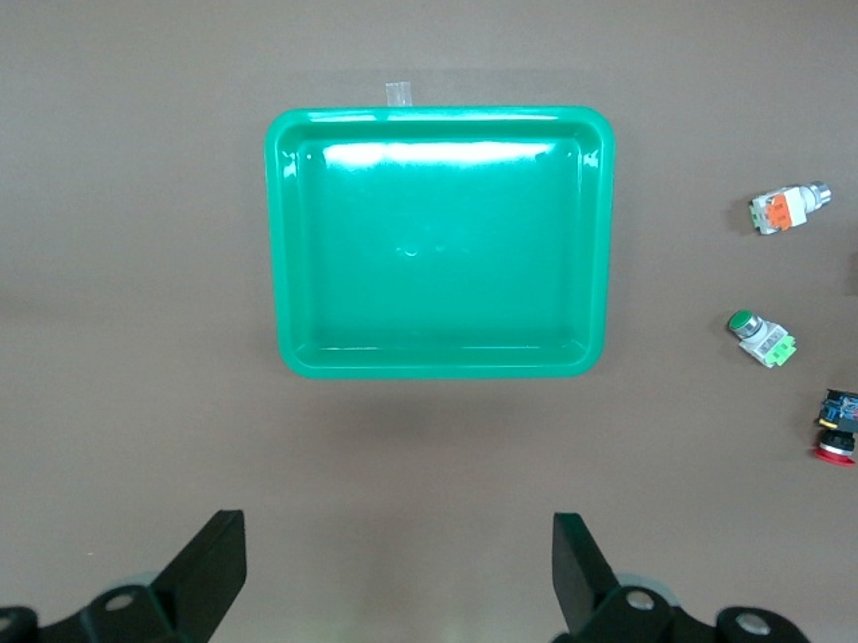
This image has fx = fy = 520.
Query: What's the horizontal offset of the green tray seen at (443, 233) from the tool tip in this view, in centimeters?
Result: 2.0 centimeters to the right
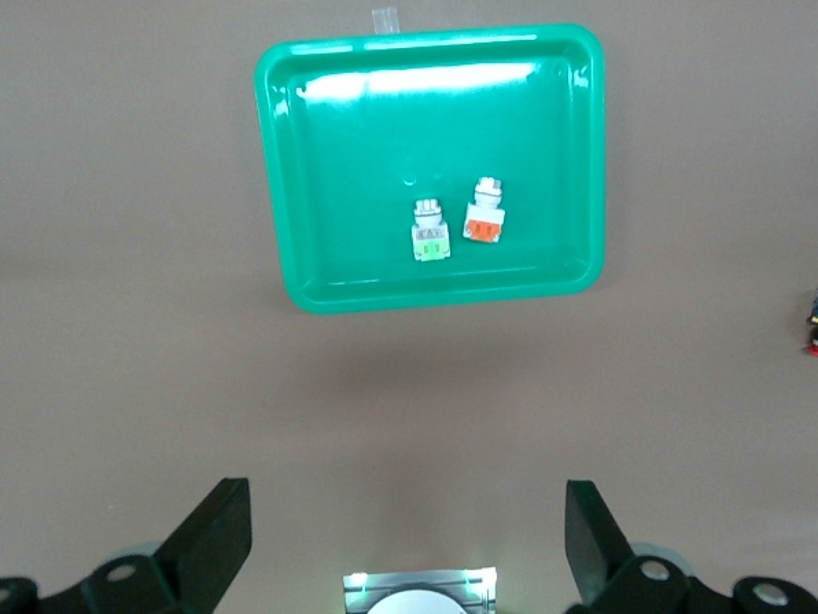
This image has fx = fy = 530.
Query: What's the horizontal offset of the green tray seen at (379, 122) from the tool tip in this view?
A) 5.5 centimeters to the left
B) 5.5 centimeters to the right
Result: A) 5.5 centimeters to the left
